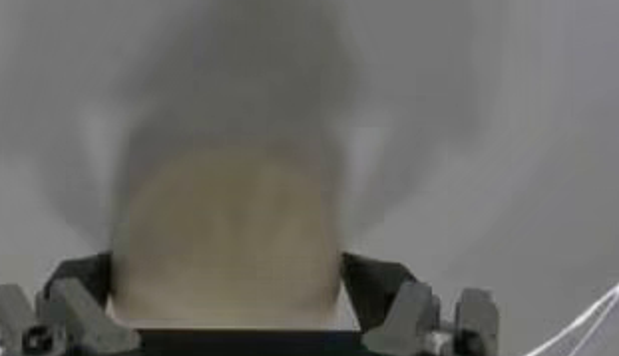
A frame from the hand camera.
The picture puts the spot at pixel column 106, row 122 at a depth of 22.7cm.
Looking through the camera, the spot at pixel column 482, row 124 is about 26.0cm away.
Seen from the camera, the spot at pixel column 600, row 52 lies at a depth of 26.2cm.
